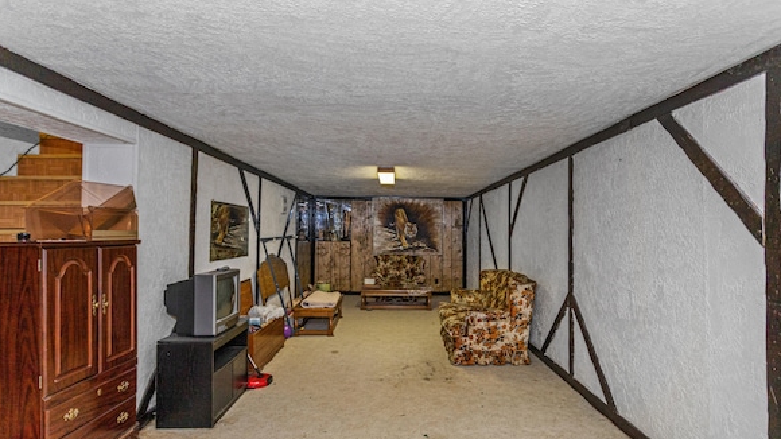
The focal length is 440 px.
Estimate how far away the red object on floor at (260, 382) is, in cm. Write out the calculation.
Edge pixels: (246, 383), (272, 379)
Actual span ≈ 25.7 cm
Span in pixels = √((272 - 246)² + (383 - 379)²) = 26 px
Depth = focal length · actual span / span in pixels = 440 · 25.7 / 26 = 434.9 cm
